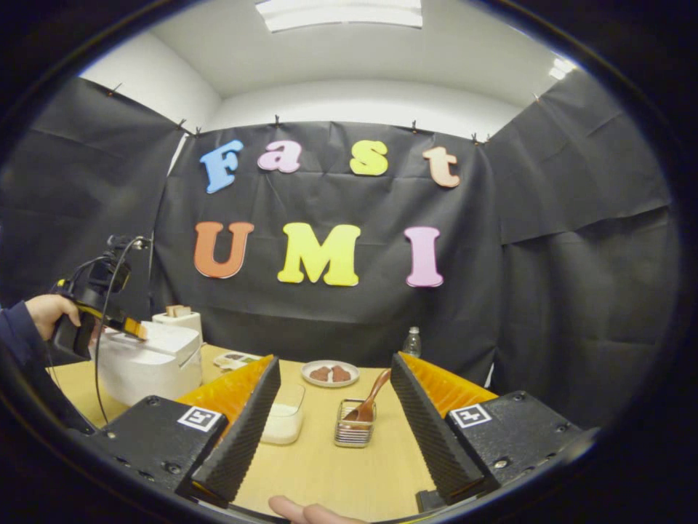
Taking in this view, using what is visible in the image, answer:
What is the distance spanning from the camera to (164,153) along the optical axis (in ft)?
2.886

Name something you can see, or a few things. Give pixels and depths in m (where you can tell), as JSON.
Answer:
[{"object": "wire chopstick holder", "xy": [352, 431]}, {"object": "wooden spoon", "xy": [374, 394], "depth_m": 0.395}, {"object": "divided dish", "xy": [234, 359], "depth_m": 0.719}, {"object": "cooker", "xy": [151, 360]}]

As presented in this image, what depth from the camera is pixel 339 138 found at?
1137 millimetres

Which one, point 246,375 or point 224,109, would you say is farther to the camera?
point 224,109

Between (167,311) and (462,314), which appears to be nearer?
(167,311)

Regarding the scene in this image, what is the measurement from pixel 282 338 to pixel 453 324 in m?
0.768

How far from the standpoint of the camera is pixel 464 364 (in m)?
0.895

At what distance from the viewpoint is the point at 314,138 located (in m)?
1.129

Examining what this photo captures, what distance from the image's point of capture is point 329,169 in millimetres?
1105

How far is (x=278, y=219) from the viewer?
1055 mm

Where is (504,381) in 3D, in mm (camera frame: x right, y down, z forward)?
(734, 610, 743)

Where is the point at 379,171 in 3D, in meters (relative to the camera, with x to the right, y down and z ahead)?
(0.162, -0.528, 1.107)

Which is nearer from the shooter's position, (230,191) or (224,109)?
(230,191)

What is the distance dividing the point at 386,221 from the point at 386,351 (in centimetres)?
66.6

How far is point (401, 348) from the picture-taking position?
0.934m

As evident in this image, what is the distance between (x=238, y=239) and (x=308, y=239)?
13.34 inches

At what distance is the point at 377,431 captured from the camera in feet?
1.234

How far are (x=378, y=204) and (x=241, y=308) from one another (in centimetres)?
84.7
